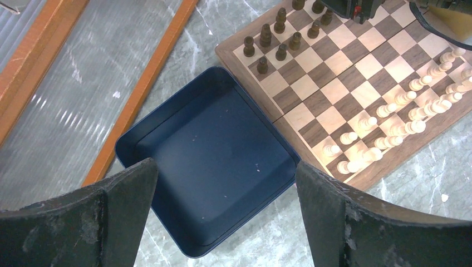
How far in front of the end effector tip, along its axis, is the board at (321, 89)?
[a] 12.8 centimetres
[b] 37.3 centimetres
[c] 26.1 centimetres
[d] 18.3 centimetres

d

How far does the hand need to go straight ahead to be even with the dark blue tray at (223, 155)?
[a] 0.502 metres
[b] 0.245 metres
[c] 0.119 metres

c

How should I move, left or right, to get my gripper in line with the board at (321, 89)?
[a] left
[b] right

b

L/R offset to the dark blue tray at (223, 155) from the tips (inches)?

Left by 0.5 inches

